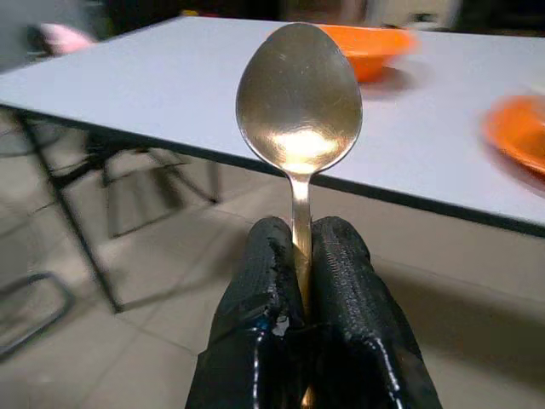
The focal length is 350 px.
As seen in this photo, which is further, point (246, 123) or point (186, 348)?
point (186, 348)

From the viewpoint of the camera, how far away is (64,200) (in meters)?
0.769

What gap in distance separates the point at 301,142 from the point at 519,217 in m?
0.240

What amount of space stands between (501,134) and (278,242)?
1.174ft

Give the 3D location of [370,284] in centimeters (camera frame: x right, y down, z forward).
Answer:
(1.9, 1.6, 6.7)

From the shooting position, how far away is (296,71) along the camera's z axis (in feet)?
0.395

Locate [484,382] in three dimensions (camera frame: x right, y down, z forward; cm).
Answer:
(50.5, 43.1, 81.6)

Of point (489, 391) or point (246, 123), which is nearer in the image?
point (246, 123)

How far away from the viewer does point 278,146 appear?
0.119 meters

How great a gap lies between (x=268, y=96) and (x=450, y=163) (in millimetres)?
276

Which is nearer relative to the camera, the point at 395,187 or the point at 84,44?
the point at 395,187

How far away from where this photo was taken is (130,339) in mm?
912

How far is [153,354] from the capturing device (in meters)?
0.877

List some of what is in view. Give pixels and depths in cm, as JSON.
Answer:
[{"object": "metal spoon", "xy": [299, 102], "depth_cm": 11.9}]

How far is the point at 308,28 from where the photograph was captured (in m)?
0.123

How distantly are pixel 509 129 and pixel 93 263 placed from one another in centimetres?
89.9

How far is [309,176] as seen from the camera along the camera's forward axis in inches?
4.56

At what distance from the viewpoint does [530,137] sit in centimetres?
34.4
